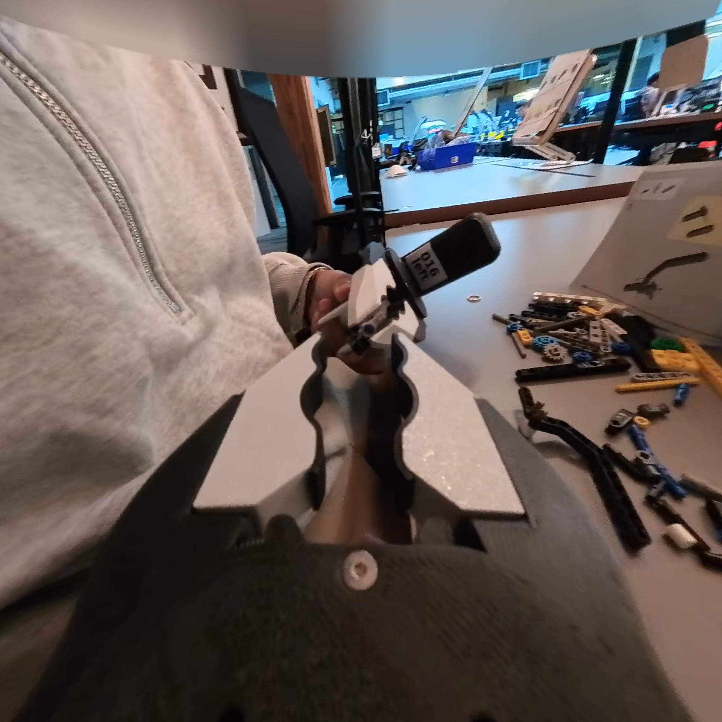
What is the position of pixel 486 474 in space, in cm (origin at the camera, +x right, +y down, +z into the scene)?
(2.9, 2.6, 7.0)

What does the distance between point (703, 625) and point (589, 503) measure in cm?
5.4

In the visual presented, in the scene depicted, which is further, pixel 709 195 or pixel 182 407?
pixel 709 195

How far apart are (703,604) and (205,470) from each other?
0.202m

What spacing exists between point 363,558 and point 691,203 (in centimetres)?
39.5

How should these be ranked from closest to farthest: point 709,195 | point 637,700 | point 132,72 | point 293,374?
point 637,700, point 293,374, point 132,72, point 709,195

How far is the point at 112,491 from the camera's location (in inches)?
5.12

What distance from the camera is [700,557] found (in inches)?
5.41

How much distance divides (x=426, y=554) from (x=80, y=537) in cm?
12.9

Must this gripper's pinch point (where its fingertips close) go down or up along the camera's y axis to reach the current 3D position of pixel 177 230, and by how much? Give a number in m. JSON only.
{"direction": "up", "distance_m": 0.065}

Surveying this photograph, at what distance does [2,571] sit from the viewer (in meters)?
0.098

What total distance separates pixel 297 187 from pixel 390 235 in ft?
2.215

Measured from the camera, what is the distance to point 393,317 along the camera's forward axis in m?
0.202

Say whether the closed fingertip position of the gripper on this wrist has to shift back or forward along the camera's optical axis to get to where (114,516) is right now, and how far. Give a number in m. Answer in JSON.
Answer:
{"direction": "back", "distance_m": 0.032}

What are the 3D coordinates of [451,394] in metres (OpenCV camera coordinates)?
(0.028, 0.010, 0.095)

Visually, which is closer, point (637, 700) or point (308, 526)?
point (637, 700)

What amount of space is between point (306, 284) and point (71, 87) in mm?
202

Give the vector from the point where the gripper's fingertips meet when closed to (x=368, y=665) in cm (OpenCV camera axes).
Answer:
(0.1, 5.5, -11.2)

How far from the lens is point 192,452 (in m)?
0.075

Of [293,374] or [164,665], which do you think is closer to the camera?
[164,665]

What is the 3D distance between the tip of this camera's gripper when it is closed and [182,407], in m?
0.105

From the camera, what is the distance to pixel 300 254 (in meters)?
1.150

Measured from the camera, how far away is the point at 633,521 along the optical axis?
0.490 feet

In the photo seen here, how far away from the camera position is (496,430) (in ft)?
0.268

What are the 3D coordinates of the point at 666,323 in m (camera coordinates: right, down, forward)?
(0.270, -0.033, 0.268)

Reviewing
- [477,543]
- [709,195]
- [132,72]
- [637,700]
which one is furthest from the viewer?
[709,195]

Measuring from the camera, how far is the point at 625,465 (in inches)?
6.91
